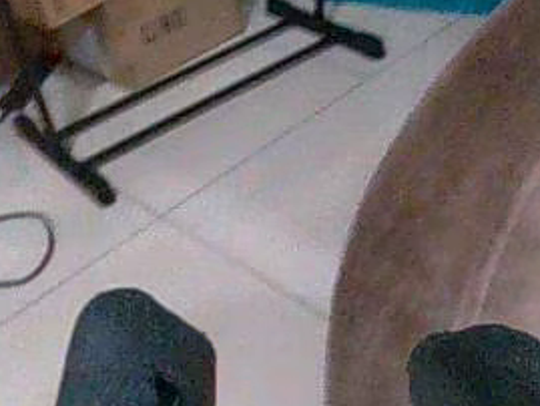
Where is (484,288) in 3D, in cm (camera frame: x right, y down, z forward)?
(9.6, 3.8, 36.5)

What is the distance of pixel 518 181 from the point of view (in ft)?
1.21

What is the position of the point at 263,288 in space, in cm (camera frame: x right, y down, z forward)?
(-0.8, 12.6, 119.1)

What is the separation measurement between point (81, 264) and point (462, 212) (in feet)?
3.29

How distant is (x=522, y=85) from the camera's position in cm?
38.4

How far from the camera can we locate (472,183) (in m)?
0.37

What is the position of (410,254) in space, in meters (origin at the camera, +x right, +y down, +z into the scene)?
(0.065, 0.024, 0.379)

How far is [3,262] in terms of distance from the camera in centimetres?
132.4

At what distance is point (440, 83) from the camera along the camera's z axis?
412 millimetres

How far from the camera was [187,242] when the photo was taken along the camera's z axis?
4.251ft

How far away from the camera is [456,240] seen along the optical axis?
1.213ft

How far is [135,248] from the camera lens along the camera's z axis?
130.2cm

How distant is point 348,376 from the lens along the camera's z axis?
0.40m
